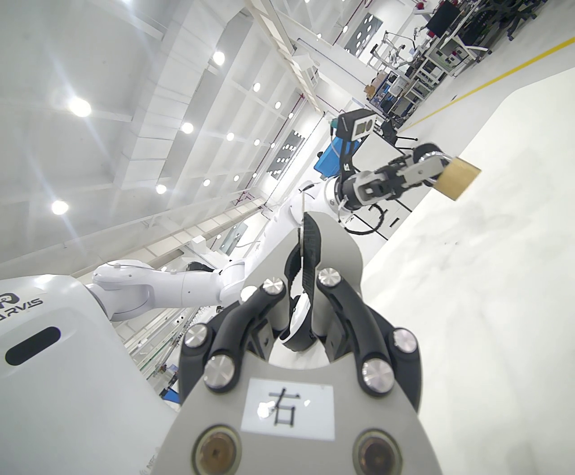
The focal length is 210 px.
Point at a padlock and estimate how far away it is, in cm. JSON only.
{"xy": [458, 179], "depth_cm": 24.9}
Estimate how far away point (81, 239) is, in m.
3.342
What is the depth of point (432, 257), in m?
0.350
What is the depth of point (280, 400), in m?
0.056
